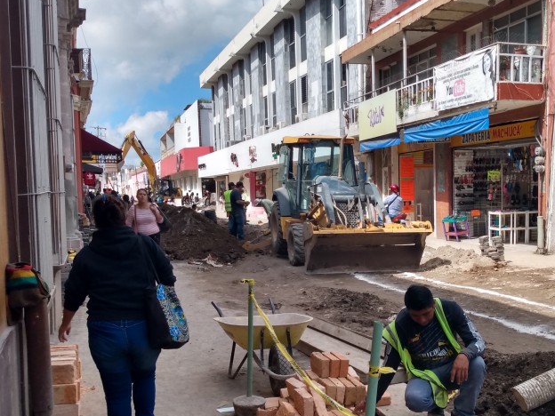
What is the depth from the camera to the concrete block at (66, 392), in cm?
469.9
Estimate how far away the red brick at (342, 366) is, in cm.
528.9
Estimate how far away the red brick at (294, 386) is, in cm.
487.1
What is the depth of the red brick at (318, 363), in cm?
527.3
